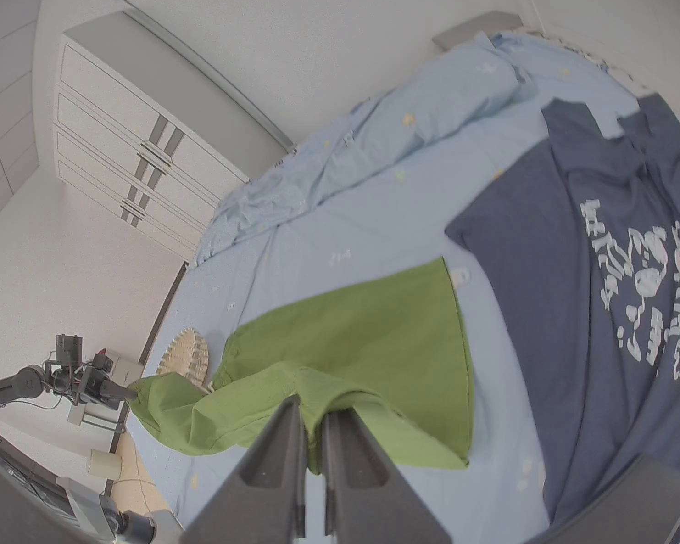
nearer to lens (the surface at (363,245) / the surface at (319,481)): the surface at (319,481)
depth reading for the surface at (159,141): 106.1 centimeters
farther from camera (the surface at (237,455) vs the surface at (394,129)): the surface at (394,129)
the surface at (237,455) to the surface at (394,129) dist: 77.0 centimeters
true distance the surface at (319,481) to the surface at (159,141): 168.8 centimeters
